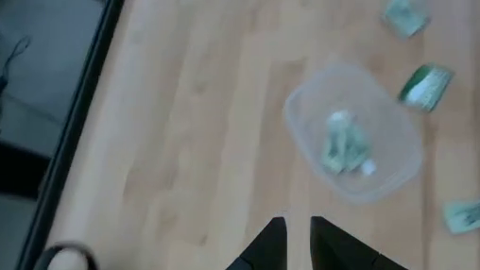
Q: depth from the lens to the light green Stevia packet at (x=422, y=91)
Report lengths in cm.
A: ~33.9 cm.
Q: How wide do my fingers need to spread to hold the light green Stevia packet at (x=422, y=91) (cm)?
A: ~3.9 cm.
